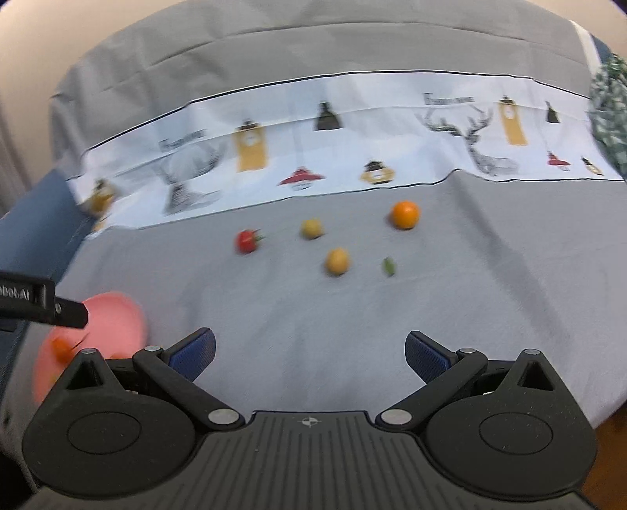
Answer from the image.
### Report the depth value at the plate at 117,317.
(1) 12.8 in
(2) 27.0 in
(1)

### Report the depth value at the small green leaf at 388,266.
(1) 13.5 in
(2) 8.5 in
(1)

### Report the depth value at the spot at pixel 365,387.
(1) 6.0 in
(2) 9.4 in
(2)

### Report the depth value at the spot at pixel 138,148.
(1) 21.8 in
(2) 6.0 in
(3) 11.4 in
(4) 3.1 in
(1)

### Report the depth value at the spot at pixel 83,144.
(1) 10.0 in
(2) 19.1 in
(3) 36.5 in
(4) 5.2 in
(2)

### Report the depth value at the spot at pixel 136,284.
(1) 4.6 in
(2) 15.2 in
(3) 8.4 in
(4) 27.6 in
(2)

